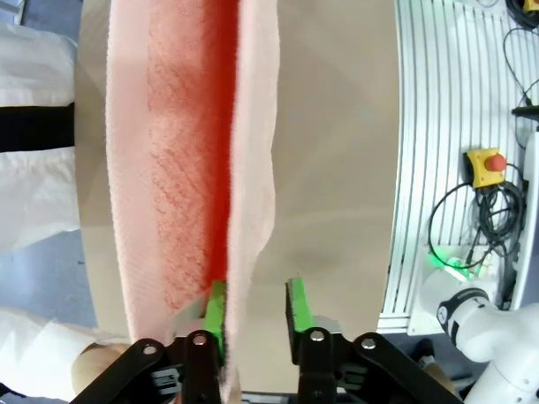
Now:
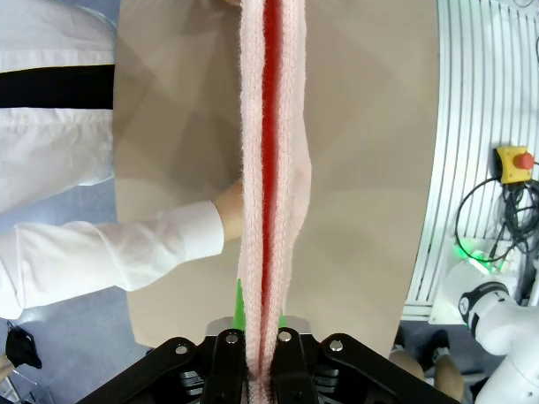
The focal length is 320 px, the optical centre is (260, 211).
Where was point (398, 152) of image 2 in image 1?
[362, 163]
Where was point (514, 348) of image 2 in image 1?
[498, 354]
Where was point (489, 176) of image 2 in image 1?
[461, 181]
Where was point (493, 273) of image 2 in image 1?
[471, 279]
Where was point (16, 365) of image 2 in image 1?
[0, 394]
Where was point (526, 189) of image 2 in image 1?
[500, 191]
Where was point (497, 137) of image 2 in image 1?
[467, 141]
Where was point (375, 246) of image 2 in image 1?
[344, 260]
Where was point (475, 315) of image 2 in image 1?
[455, 323]
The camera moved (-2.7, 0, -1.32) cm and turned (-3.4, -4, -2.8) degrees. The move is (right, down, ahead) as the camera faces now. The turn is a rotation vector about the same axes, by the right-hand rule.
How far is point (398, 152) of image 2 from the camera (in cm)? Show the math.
Same point in image 1: (362, 163)
Lens distortion: too large to triangulate
Depth by eye ~ 50.7 cm
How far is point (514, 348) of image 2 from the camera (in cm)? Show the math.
Same point in image 1: (498, 354)
Lens distortion: too large to triangulate
Depth by eye ~ 38.9 cm
